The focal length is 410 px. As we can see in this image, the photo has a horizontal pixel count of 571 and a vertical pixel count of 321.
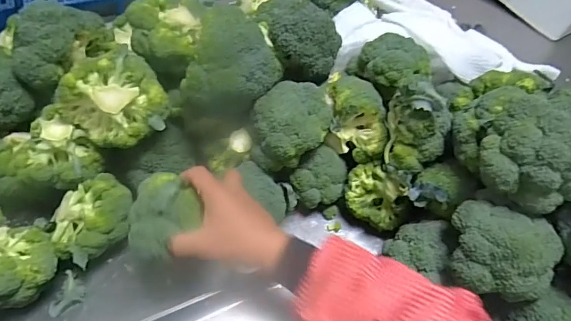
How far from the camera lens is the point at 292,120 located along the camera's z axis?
0.565 m

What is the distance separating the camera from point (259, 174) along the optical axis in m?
0.614

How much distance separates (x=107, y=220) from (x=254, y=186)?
0.695 feet

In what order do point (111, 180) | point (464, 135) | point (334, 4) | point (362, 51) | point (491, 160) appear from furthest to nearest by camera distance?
point (334, 4) > point (362, 51) > point (111, 180) > point (464, 135) > point (491, 160)

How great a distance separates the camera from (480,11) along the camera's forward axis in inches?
41.57

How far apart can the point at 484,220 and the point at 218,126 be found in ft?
1.239

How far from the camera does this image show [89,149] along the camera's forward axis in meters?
0.574

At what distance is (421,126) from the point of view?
535 millimetres

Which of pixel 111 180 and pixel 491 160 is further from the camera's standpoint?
pixel 111 180

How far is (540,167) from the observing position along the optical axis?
0.424 metres

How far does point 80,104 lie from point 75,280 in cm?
24.1

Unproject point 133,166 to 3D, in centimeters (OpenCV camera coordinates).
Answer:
(-22.4, 0.8, 59.8)

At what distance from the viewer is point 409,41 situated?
0.627 meters

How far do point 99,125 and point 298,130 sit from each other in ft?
0.908

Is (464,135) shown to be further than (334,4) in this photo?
No

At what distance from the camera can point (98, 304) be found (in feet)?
1.809

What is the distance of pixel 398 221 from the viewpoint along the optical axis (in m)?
0.622

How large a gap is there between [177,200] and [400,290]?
23.8 cm

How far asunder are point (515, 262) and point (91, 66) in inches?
22.17

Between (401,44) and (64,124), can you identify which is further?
(401,44)

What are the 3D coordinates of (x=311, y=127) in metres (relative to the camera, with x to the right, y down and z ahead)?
(0.037, -0.046, 0.577)

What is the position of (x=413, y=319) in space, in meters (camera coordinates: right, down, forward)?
(0.101, 0.125, 0.320)

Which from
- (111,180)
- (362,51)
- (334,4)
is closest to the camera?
(111,180)
